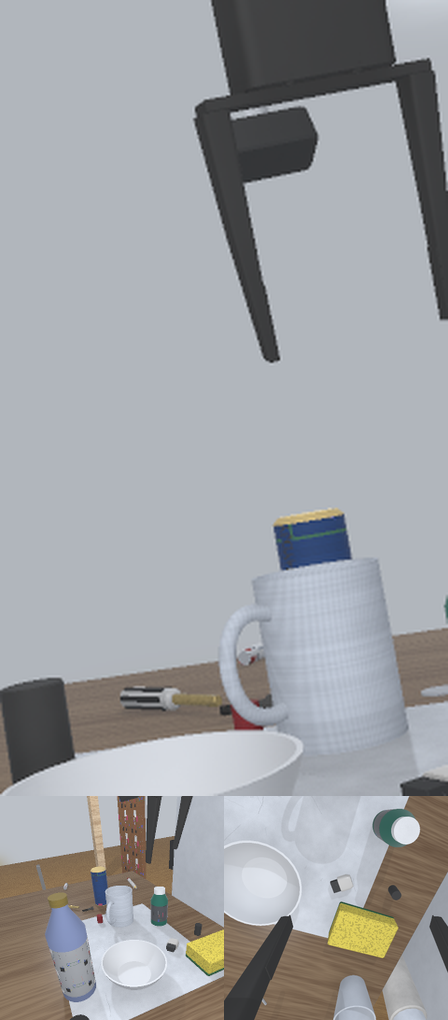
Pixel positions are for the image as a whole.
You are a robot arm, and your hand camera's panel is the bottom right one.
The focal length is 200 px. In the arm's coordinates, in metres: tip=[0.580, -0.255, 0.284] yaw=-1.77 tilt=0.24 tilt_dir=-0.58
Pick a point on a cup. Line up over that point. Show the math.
Cup: at (353, 1016)
Where the gripper would land: (350, 855)
Offset right in the picture ≈ 0.000 m
Offset up in the picture ≈ -0.317 m
Picture right, in the arm's axes = (cos(yaw), sin(yaw)) = (cos(-1.77), sin(-1.77)) = (-0.198, -0.980)
Picture up, in the arm's axes = (-sin(yaw), cos(yaw)) = (0.980, -0.198)
Move = offset right × picture right + offset up × picture up = 0.000 × (-0.198, -0.980) + (-0.317) × (0.980, -0.198) = (-0.311, 0.063) m
New position = tip + move = (0.580, -0.255) + (-0.311, 0.063) = (0.269, -0.192) m
Length of the move = √((-0.311)² + 0.063²) = 0.317 m
Lined up before moving (within 0.02 m)? 0.317 ≥ 0.02, so no
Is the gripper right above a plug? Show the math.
Plug: at (341, 883)
Where the gripper would land: (350, 855)
Offset right in the picture ≈ -0.015 m
Offset up in the picture ≈ -0.045 m
Picture right, in the arm's axes = (cos(yaw), sin(yaw)) = (cos(-1.77), sin(-1.77)) = (-0.198, -0.980)
Picture up, in the arm's axes = (-sin(yaw), cos(yaw)) = (0.980, -0.198)
Move = offset right × picture right + offset up × picture up = -0.015 × (-0.198, -0.980) + (-0.045) × (0.980, -0.198) = (-0.041, 0.024) m
New position = tip + move = (0.580, -0.255) + (-0.041, 0.024) = (0.539, -0.231) m
Length of the move = √((-0.041)² + 0.024²) = 0.048 m
Lined up (within 0.02 m)? 0.048 ≥ 0.02, so no
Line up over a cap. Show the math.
Cap: at (394, 892)
Where the gripper would land: (350, 855)
Offset right in the picture ≈ 0.073 m
Offset up in the picture ≈ -0.060 m
Picture right, in the arm's axes = (cos(yaw), sin(yaw)) = (cos(-1.77), sin(-1.77)) = (-0.198, -0.980)
Picture up, in the arm's axes = (-sin(yaw), cos(yaw)) = (0.980, -0.198)
Move = offset right × picture right + offset up × picture up = 0.073 × (-0.198, -0.980) + (-0.060) × (0.980, -0.198) = (-0.073, -0.060) m
New position = tip + move = (0.580, -0.255) + (-0.073, -0.060) = (0.507, -0.315) m
Length of the move = √((-0.073)² + (-0.060)²) = 0.094 m
Lined up before moving (within 0.02 m)? 0.094 ≥ 0.02, so no
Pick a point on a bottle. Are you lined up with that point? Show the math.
Bottle: at (396, 827)
Where the gripper would land: (350, 855)
Offset right in the picture ≈ 0.049 m
Offset up in the picture ≈ 0.052 m
Picture right, in the arm's axes = (cos(yaw), sin(yaw)) = (cos(-1.77), sin(-1.77)) = (-0.198, -0.980)
Picture up, in the arm's axes = (-sin(yaw), cos(yaw)) = (0.980, -0.198)
Move = offset right × picture right + offset up × picture up = 0.049 × (-0.198, -0.980) + 0.052 × (0.980, -0.198) = (0.041, -0.058) m
New position = tip + move = (0.580, -0.255) + (0.041, -0.058) = (0.621, -0.313) m
Length of the move = √(0.041² + (-0.058)²) = 0.071 m
Lined up (within 0.02 m)? 0.071 ≥ 0.02, so no
